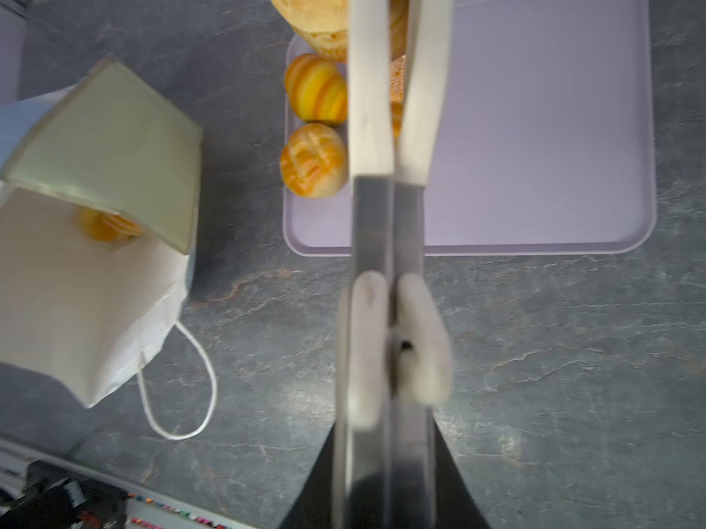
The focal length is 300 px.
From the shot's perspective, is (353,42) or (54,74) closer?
(353,42)

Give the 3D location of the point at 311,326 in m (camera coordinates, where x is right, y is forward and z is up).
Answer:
(-0.048, 0.373, -0.070)

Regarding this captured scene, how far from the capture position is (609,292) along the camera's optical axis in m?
0.264

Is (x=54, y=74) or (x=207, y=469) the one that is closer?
(x=207, y=469)

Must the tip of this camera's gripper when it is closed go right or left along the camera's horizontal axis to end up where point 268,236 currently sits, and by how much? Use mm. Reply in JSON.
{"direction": "left", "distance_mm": 116}

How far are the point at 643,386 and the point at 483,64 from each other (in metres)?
0.340

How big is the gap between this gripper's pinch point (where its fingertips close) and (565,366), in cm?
27.4

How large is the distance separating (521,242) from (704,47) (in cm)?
23.3

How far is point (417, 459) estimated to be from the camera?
54 mm

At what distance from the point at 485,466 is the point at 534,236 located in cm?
22.8

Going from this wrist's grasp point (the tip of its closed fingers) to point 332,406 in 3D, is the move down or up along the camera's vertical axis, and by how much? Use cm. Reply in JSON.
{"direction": "down", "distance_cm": 10.9}

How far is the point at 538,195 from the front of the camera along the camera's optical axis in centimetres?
28.3

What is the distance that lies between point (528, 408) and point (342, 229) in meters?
0.267

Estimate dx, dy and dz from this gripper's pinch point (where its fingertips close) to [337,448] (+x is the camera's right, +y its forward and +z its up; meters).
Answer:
(-0.011, -0.040, 0.016)

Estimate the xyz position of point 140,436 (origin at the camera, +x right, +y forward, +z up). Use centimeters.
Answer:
(-30.0, 46.5, -22.9)

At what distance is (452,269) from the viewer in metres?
0.315

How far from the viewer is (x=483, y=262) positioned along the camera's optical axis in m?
0.304

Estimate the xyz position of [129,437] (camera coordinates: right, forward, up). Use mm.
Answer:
(-319, 472, -233)

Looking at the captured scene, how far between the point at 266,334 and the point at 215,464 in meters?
0.178

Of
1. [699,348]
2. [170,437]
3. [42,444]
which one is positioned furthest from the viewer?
[42,444]

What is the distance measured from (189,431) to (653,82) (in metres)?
0.656

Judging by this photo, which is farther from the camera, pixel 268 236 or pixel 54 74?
pixel 54 74

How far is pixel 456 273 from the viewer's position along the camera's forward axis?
1.028ft

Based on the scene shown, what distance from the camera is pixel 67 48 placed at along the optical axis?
54.6cm

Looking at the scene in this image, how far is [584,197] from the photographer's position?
0.880ft

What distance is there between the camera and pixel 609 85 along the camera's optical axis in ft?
0.856

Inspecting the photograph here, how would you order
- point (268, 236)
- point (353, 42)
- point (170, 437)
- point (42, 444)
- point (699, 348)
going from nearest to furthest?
point (353, 42) → point (699, 348) → point (268, 236) → point (170, 437) → point (42, 444)
